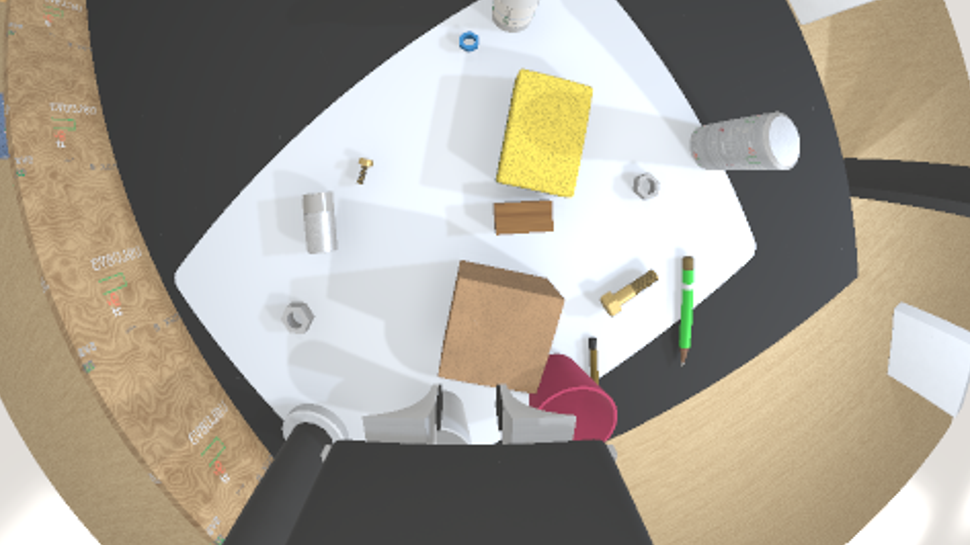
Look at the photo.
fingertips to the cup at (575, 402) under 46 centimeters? Yep
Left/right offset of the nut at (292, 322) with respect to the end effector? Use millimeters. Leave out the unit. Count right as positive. -205
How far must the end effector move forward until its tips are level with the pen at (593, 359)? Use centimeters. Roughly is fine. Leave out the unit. 25
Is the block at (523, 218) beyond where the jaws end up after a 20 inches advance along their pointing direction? Nope
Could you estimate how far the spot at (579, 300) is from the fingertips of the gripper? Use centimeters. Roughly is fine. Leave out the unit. 29
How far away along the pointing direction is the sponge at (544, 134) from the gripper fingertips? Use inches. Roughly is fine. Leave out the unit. 9
